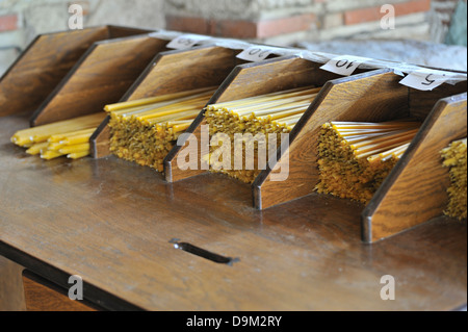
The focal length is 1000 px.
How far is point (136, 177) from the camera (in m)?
1.559
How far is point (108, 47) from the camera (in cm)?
182.5
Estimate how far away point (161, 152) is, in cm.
157.7
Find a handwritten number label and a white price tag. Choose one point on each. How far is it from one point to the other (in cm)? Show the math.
Handwritten number label: at (344, 65), depth: about 152.6 cm
White price tag: at (425, 79), depth: about 141.2 cm
Gap across the image: about 10.7 cm
Depth gap = 152.6 - 141.2 = 11.4 cm
Distance = sqrt(gap across the image^2 + depth gap^2) = sqrt(10.7^2 + 11.4^2) = 15.6 cm
